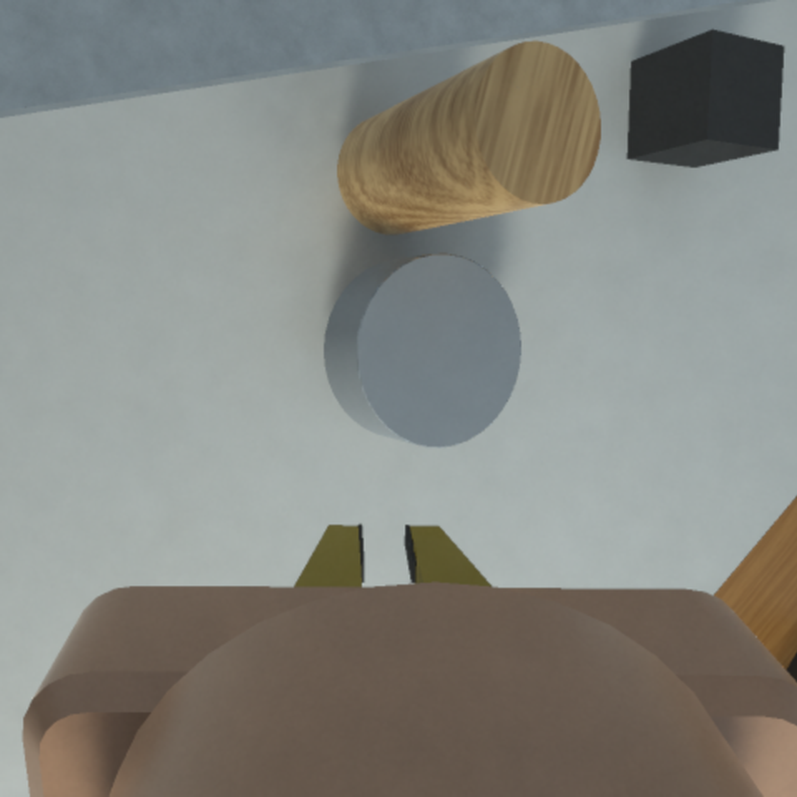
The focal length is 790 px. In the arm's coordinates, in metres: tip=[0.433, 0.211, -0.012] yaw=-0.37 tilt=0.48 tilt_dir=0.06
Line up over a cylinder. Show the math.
Cylinder: at (424, 349)
Going straight down, the gripper lands at: (278, 481)
Gap right in the image ≈ 0.036 m
Gap up in the image ≈ 0.038 m
Image right, in the arm's axes = (cos(yaw), sin(yaw)) = (cos(-0.37), sin(-0.37)) = (0.932, -0.362)
Image up, in the arm's axes = (-sin(yaw), cos(yaw)) = (0.362, 0.932)
Move = gap right · image right + gap up · image up = 0.036 · (0.932, -0.362) + 0.038 · (0.362, 0.932) = (0.047, 0.022) m
Goal = tip + move = (0.433, 0.211) + (0.047, 0.022) = (0.480, 0.233) m
Distance to move = √(0.047² + 0.022²) = 0.052 m
Already lined up (within 0.02 m)? 0.052 ≥ 0.02, so no
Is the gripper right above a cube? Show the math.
Cube: at (706, 100)
Going straight down, the gripper lands at: (278, 481)
Gap right in the image ≈ 0.129 m
Gap up in the image ≈ 0.115 m
Image right, in the arm's axes = (cos(yaw), sin(yaw)) = (cos(-0.37), sin(-0.37)) = (0.932, -0.362)
Image up, in the arm's axes = (-sin(yaw), cos(yaw)) = (0.362, 0.932)
Move = gap right · image right + gap up · image up = 0.129 · (0.932, -0.362) + 0.115 · (0.362, 0.932) = (0.162, 0.060) m
Goal = tip + move = (0.433, 0.211) + (0.162, 0.060) = (0.595, 0.271) m
Distance to move = √(0.162² + 0.060²) = 0.173 m
Lined up (within 0.02 m)? 0.173 ≥ 0.02, so no
